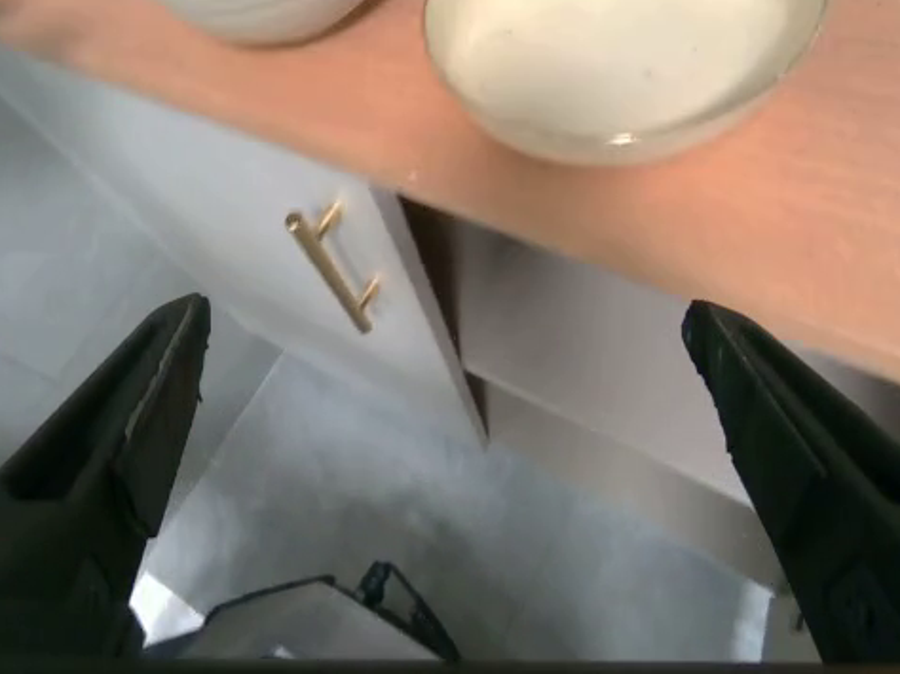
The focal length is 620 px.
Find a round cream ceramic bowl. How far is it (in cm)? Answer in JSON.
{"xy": [604, 76], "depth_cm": 25.7}
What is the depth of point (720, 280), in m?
0.216
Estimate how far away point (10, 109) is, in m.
0.521
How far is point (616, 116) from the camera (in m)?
0.256
